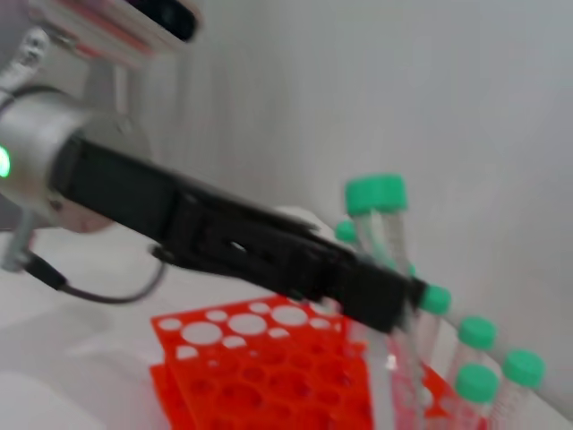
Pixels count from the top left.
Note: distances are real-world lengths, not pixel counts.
Distance (point (387, 144), point (5, 47)) ... 105 cm
point (5, 47) distance from viewpoint ... 125 cm
farther from viewpoint point (196, 356) vs point (387, 144) ... point (387, 144)
